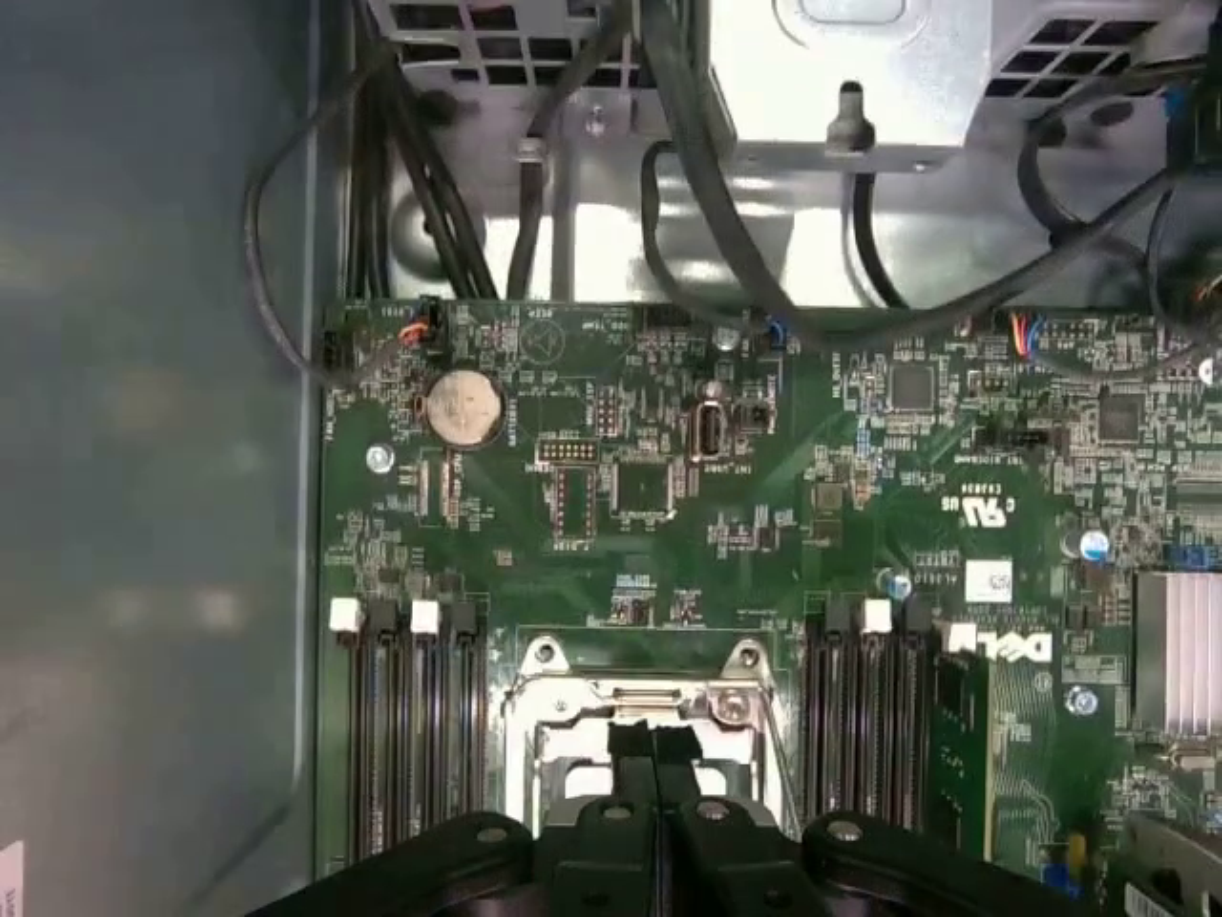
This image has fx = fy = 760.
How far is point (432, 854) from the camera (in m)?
0.100
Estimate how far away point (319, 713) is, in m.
0.207
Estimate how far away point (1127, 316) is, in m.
0.210
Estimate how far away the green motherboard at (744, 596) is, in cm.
20.4
